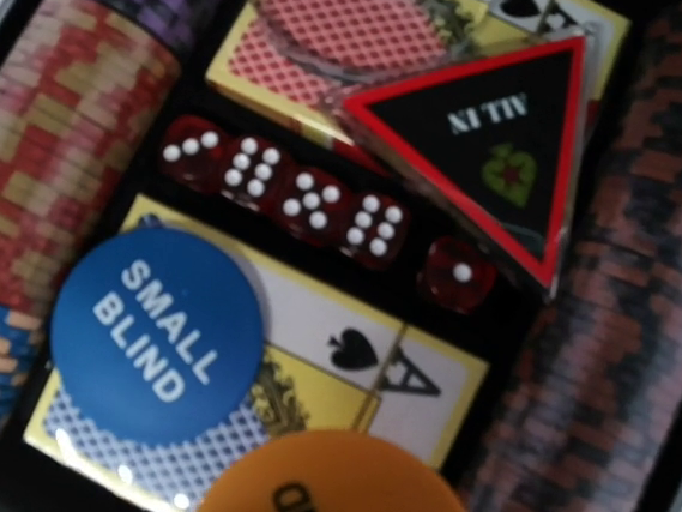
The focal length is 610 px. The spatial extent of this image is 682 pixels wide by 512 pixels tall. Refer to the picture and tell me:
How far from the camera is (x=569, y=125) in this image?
133 millimetres

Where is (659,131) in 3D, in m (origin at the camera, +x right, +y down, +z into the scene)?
(0.073, -0.029, 0.130)

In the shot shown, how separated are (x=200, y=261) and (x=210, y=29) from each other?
59mm

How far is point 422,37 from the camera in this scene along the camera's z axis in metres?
0.140

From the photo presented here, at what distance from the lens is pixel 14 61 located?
12.3 centimetres

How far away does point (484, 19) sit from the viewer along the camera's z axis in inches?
5.63

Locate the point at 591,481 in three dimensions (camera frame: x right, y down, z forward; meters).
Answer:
(0.051, 0.046, 0.115)

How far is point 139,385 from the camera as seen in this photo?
129 mm

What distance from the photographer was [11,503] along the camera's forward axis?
0.398 feet

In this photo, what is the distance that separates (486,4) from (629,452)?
0.351 ft

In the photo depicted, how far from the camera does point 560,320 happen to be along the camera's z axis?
0.422ft

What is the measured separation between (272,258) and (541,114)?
7.0 centimetres

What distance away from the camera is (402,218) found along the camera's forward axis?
0.144 metres

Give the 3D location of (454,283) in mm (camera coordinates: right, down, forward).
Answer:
(27, 6, 142)

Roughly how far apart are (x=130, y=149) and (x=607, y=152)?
11.3cm

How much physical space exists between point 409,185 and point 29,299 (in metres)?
0.089

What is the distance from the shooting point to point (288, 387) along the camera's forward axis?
133mm

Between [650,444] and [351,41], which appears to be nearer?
[650,444]

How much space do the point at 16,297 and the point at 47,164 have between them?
0.030 meters
